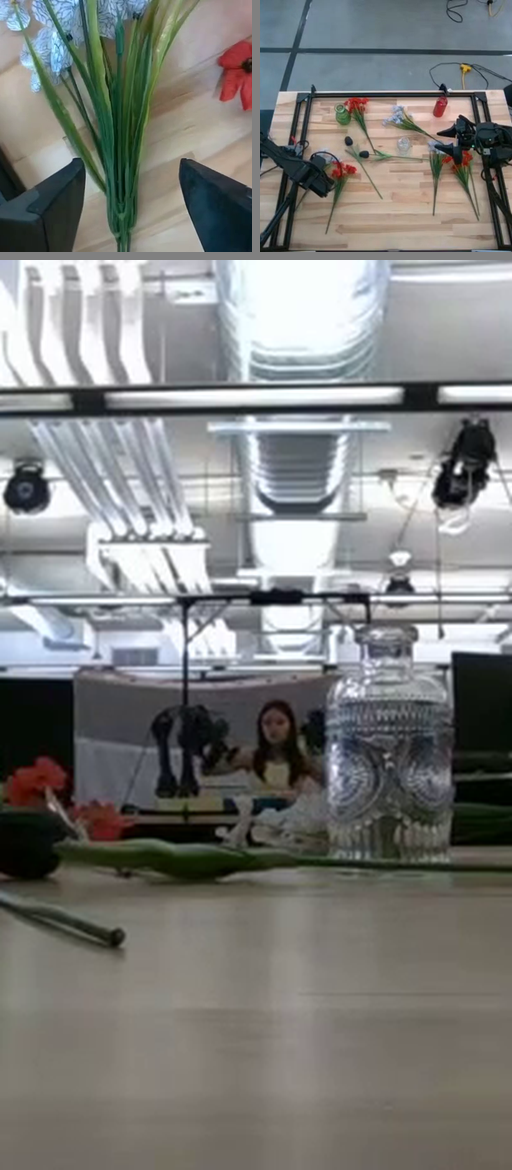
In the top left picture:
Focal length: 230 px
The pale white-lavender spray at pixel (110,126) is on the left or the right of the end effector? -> left
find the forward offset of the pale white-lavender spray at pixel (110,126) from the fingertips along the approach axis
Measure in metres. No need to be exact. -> 0.02 metres
